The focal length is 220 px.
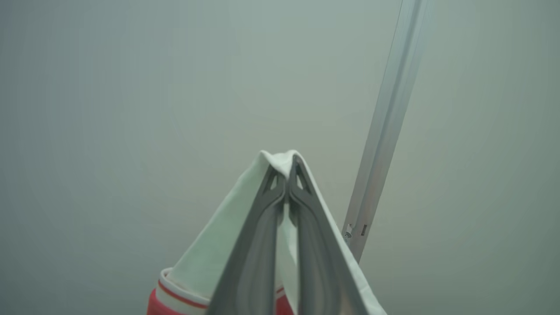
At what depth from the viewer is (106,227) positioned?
371 millimetres

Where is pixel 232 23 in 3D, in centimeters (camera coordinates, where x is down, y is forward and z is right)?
(-20.1, 33.6, -7.4)

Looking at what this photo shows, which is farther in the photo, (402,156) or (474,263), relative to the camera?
(474,263)

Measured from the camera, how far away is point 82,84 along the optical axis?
31.9cm

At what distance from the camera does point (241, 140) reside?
384 millimetres

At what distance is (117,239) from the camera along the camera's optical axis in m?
0.379

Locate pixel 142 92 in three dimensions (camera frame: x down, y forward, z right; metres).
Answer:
(-0.092, 0.337, -0.218)

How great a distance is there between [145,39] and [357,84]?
0.362m

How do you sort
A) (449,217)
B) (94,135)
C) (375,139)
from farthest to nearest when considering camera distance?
1. (449,217)
2. (375,139)
3. (94,135)

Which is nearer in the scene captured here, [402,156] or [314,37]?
[314,37]

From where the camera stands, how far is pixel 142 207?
0.376 meters

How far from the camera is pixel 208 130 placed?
370mm

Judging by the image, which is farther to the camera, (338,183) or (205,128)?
(338,183)

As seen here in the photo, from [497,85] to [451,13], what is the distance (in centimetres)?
17.0

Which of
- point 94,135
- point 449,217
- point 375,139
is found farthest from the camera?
point 449,217

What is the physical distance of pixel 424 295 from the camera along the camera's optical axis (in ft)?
1.784

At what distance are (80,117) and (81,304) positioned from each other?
0.370 meters

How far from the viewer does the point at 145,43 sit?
32.2 centimetres

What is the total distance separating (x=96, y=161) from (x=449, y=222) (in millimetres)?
760

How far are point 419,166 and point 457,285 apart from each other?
0.396m

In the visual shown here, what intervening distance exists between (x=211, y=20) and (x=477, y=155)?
60.7cm

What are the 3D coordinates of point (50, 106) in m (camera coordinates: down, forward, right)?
(-0.067, 0.316, -0.357)

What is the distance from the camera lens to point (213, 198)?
397 millimetres
